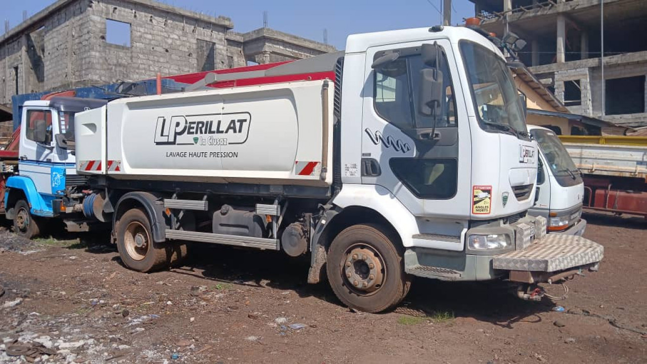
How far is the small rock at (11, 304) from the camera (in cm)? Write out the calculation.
Opposite edges: (0, 306), (22, 300)
Physical span ≈ 25.5 cm
Span in pixels = √((22 − 0)² + (306 − 300)²) = 23 px
Focal length ≈ 530 px
Depth = focal length × physical span / span in pixels = 530 × 25.5 / 23 = 587.6 cm
